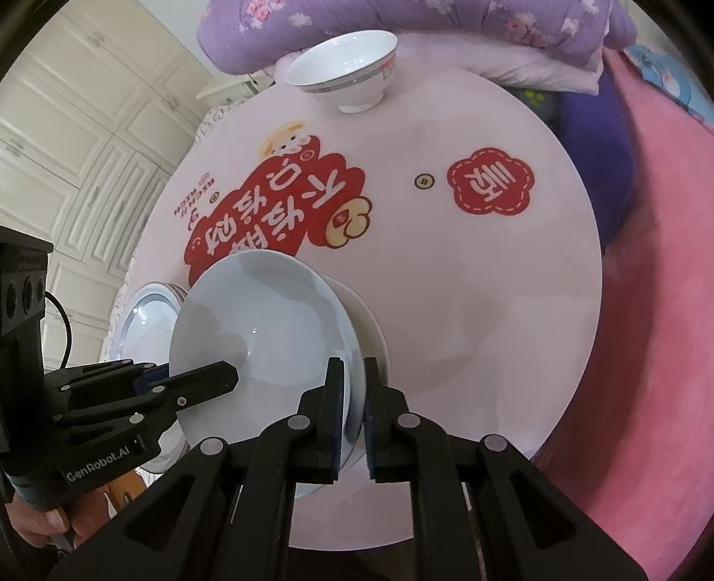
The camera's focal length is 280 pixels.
what is distance of point [486, 403] to the camera
=> About 150 mm
How much deeper does point [546, 269] sit in the image than point [570, 390]?
=> About 27 mm
how far away is point [322, 434] from the camera in this shot
=> About 72 mm
how far between point [546, 269] and point [322, 434]
=> About 170 mm
What is the Euclidean distance between point [292, 190] and point [486, 403]?
=> About 240 mm
